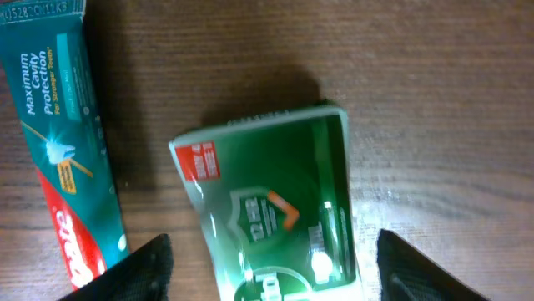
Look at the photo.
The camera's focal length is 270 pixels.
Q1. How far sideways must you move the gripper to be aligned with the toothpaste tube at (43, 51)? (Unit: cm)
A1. 7.2 centimetres left

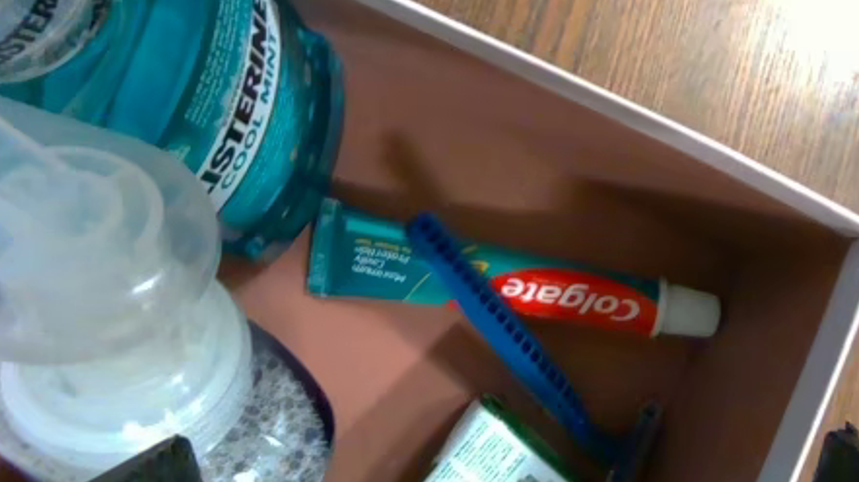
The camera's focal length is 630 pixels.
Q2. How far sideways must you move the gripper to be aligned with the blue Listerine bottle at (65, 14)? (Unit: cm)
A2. 6.0 centimetres left

